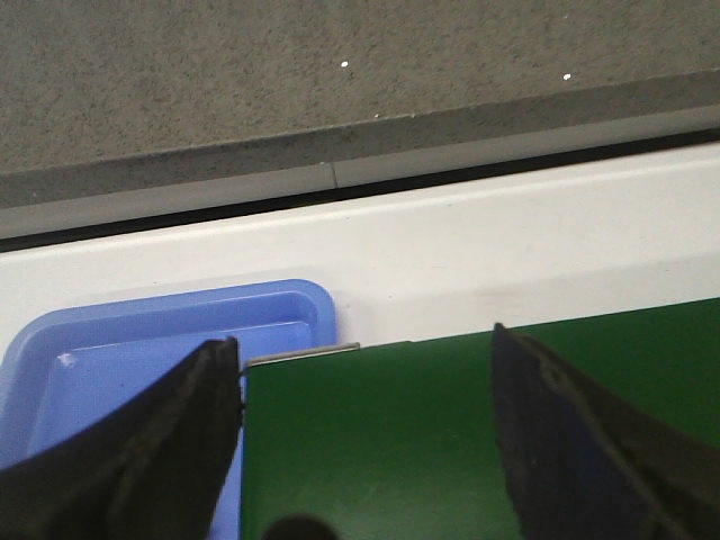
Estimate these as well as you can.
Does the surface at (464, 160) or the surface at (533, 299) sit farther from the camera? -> The surface at (464, 160)
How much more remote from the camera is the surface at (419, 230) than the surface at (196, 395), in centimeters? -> 39.9 cm
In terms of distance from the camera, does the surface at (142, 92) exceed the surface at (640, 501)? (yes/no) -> Yes
